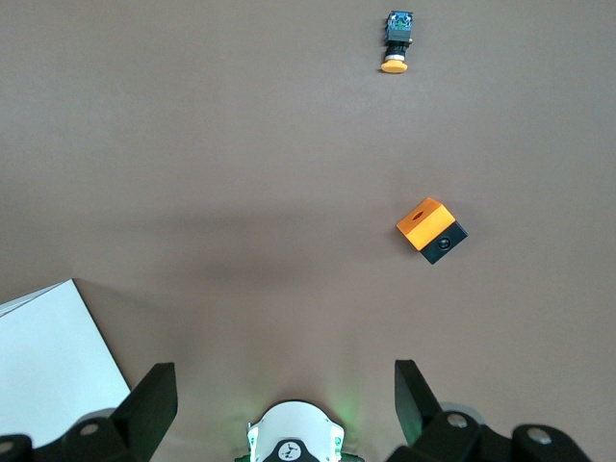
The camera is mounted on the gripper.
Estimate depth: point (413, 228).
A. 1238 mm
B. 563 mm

B. 563 mm

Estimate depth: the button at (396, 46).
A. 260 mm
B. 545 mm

B. 545 mm

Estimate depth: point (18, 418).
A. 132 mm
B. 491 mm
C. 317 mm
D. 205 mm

B. 491 mm

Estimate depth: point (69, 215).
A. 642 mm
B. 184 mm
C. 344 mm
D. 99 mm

A. 642 mm

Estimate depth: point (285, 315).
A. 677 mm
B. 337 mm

A. 677 mm

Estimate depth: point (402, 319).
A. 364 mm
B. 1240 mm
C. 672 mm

C. 672 mm

